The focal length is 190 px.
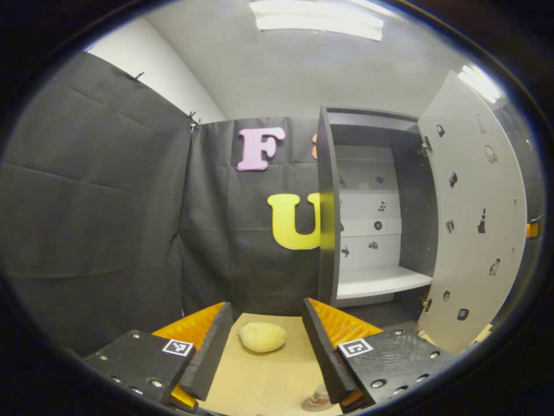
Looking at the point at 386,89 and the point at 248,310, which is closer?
the point at 248,310

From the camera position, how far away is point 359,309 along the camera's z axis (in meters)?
0.662

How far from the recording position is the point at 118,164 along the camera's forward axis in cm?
58.3

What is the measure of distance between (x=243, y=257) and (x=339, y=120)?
2.762ft

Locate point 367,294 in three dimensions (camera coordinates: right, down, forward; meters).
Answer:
(0.274, 0.290, 0.449)

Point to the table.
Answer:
(257, 375)

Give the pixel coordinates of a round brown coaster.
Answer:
(310, 407)

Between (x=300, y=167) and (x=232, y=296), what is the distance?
0.910m

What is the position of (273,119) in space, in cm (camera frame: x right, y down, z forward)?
(-1.8, -68.6, 113.6)

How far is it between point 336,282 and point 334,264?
61 mm

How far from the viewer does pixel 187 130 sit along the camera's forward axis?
1.125 meters

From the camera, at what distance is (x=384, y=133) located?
570mm

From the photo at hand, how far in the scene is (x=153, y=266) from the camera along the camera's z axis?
72.2 cm

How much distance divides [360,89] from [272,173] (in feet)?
7.477

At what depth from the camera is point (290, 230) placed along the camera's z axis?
0.934 m

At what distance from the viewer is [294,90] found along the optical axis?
2.151 metres

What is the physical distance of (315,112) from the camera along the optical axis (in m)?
2.602

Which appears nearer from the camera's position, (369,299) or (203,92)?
(369,299)

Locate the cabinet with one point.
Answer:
(329,203)

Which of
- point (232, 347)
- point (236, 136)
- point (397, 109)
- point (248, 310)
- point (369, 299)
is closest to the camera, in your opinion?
point (232, 347)
